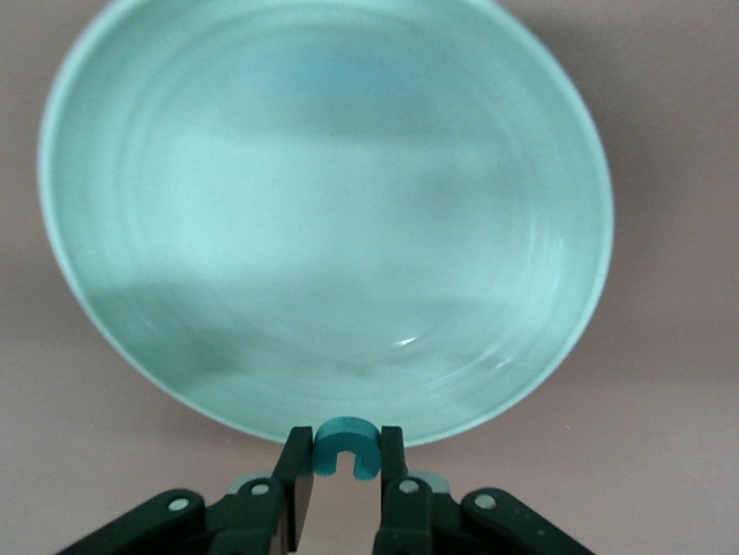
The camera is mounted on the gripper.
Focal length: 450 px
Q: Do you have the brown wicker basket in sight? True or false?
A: False.
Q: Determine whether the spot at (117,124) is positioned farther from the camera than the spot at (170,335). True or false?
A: False.
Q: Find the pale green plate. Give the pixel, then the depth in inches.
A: (140,139), 6.2 in
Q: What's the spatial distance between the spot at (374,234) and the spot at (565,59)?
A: 3.4 in.
